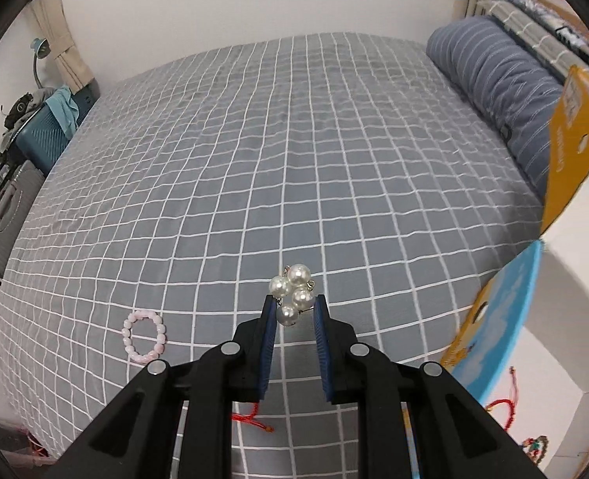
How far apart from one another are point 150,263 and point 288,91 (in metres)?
0.512

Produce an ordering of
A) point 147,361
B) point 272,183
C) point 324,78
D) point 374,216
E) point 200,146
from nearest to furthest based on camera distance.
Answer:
point 147,361 < point 374,216 < point 272,183 < point 200,146 < point 324,78

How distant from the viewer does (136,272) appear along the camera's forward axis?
0.903 feet

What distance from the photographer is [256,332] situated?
8.8 cm

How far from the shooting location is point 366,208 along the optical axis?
30.5 centimetres

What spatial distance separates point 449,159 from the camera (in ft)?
1.177

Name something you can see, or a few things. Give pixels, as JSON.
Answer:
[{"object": "suitcases", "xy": [37, 138]}, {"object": "red cord", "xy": [252, 420]}, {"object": "pink bracelet", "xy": [144, 338]}, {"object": "striped blue pillow", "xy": [495, 91]}]

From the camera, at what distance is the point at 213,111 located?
51.3 centimetres

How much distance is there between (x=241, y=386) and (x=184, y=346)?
196 mm

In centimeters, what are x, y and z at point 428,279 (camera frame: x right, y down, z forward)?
(15.0, 4.4, 23.7)

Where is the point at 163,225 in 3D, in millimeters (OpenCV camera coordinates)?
(-193, -21, 319)

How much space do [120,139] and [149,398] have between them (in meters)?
0.747

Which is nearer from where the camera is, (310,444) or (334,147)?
(310,444)

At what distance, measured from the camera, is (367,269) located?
0.831 ft

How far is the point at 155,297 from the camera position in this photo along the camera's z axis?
0.254 m

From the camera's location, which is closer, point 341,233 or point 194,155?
point 341,233

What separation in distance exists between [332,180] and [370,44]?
0.714 m

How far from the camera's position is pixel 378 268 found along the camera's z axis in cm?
25.3
